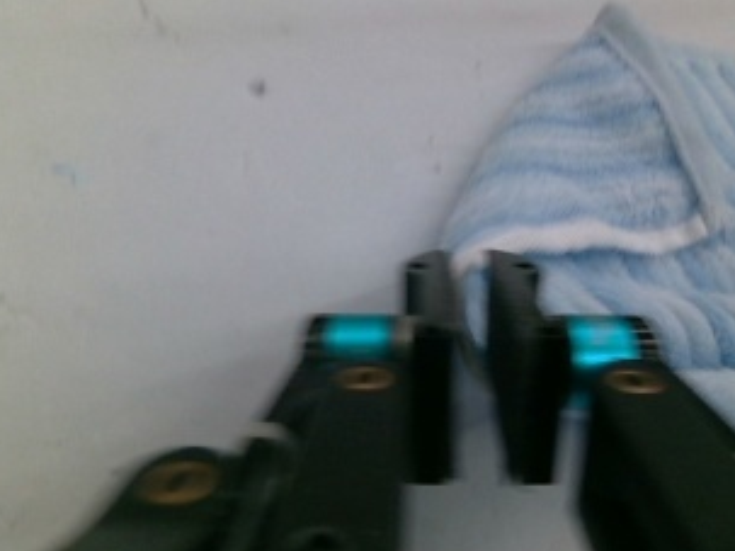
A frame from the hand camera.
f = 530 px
depth of the spot at [702, 180]
Use a full sentence.
Answer: In this image, the depth of the spot at [702, 180] is roughly 0.164 m.
So how far away from us is the spot at [311, 175] in this picture? Use a full sentence.
Answer: From where the picture was taken, the spot at [311, 175] is about 0.148 m away.
distance from the spot at [408, 200] to the spot at [311, 175]? Use a full sentence.
Answer: A string stretched from the spot at [408, 200] to the spot at [311, 175] would measure 0.028 m.
Which lies at a shorter distance from the camera: the spot at [619, 321] or the spot at [408, 200]? Use a full sentence.
Answer: Between the spot at [619, 321] and the spot at [408, 200], the one that comes first in depth is the spot at [619, 321].
Tell me the distance from the camera to the spot at [309, 214]. Use a full sentence.
Answer: The photo places the spot at [309, 214] at a depth of 0.140 m.
The spot at [163, 66] vs the spot at [420, 49]: is the first one nearer the camera? True or false?
Answer: True
How much is the distance from the spot at [619, 321] to the spot at [163, 66]? Use a full sentence.
Answer: The distance of the spot at [619, 321] from the spot at [163, 66] is about 0.145 m.
